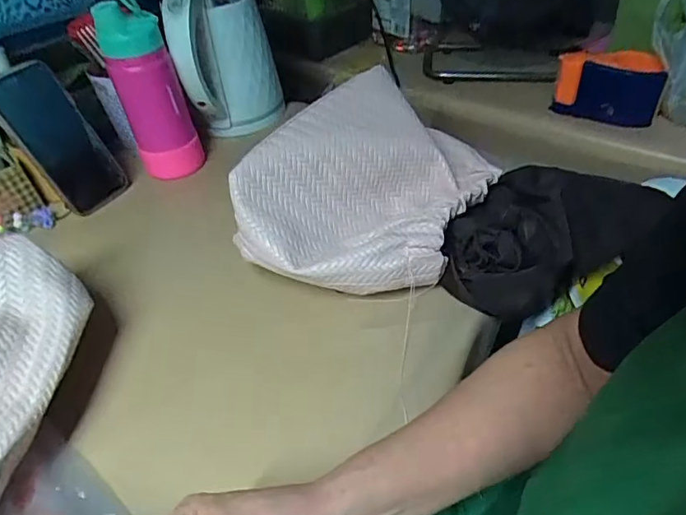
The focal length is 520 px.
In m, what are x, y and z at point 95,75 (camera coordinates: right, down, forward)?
(-0.305, -0.227, 0.683)

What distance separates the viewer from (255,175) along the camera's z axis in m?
0.493

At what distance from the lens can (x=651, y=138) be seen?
737 millimetres

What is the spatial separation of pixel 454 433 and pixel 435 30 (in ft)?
3.041

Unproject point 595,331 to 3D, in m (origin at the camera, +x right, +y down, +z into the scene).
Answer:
(0.156, 0.045, 0.308)

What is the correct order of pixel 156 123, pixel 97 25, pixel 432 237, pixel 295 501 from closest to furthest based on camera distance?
pixel 295 501, pixel 432 237, pixel 97 25, pixel 156 123

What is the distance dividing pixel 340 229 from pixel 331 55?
2.072 feet

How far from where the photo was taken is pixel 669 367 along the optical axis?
23.0 centimetres

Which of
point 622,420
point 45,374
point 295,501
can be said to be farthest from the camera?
point 45,374

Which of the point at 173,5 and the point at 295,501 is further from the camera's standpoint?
the point at 173,5

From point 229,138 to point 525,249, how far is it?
1.532 feet

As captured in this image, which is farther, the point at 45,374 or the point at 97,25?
the point at 97,25

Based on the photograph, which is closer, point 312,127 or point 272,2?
point 312,127

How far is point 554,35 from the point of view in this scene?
0.953 meters

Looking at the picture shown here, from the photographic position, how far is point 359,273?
0.466 meters

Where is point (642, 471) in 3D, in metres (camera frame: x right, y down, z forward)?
(0.126, 0.090, 0.208)

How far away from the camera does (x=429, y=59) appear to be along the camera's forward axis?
3.252ft

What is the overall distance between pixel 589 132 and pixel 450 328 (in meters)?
0.461

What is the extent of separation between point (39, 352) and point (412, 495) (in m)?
0.306

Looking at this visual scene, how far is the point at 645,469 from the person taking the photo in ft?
0.680

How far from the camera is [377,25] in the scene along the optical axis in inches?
39.96

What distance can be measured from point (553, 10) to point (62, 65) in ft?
2.640

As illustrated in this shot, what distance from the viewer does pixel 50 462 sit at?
0.408 m
